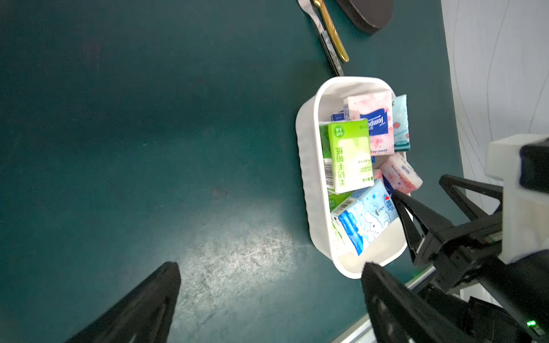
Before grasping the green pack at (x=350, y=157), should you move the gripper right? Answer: yes
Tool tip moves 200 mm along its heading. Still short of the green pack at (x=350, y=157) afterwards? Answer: no
